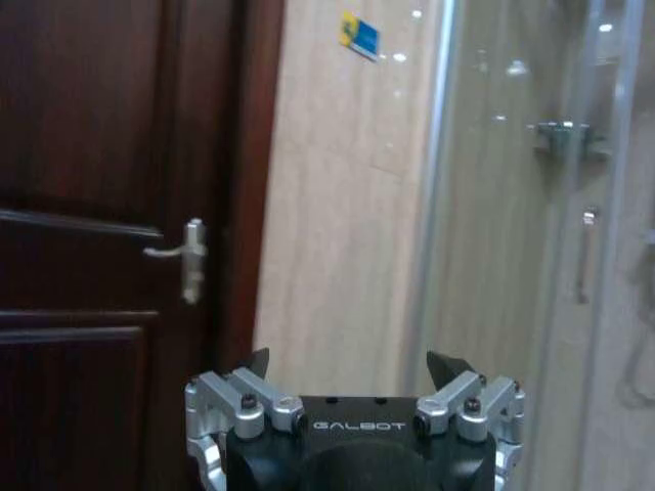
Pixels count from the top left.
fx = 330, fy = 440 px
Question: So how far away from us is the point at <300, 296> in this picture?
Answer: 77.6 cm.

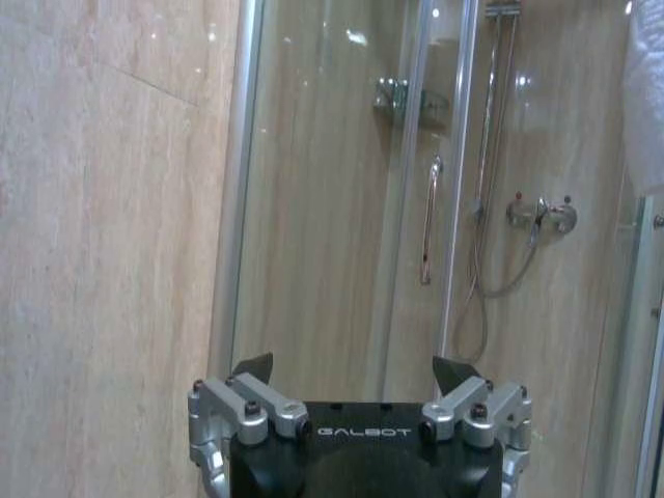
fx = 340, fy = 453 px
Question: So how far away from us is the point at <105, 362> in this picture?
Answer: 53.5 cm.

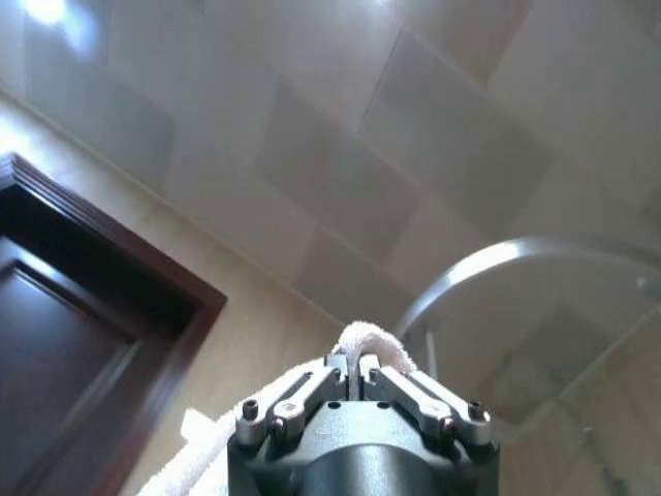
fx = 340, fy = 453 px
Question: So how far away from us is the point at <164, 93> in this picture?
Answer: 111.1 cm.

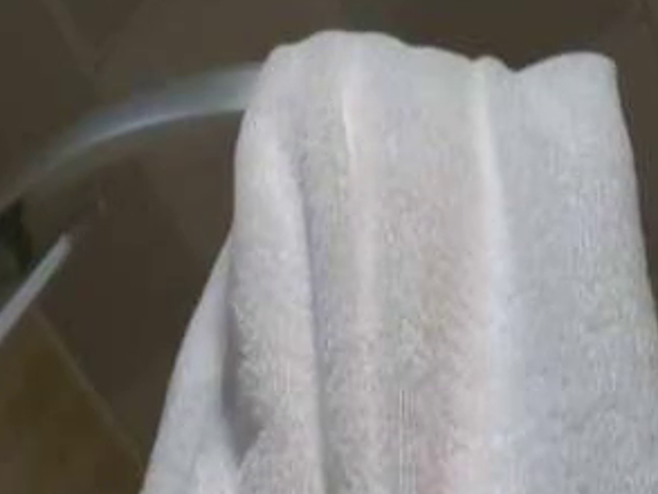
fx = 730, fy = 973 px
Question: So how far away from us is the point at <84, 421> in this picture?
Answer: 111.0 cm.

